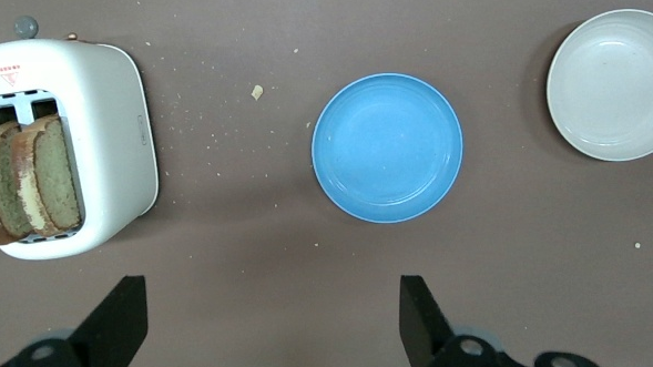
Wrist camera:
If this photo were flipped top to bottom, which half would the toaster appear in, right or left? left
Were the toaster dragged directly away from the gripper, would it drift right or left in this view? left
